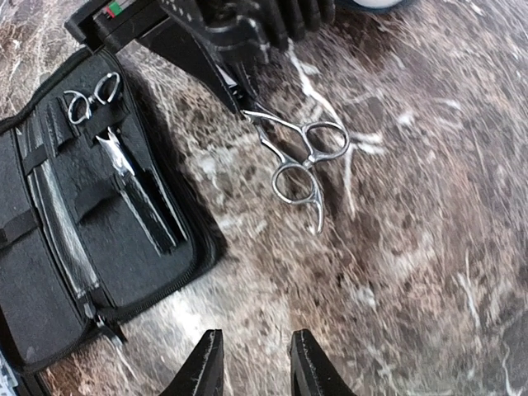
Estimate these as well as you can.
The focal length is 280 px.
> If a wipe transition reveals the image starting from the right edge, is the gripper revealed after or before the silver scissors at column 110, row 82?
(1) before (2) after
(1) before
> Would a rule saying the gripper must be to the left of the silver scissors, in the camera's view, be satisfied?
(1) no (2) yes
(1) no
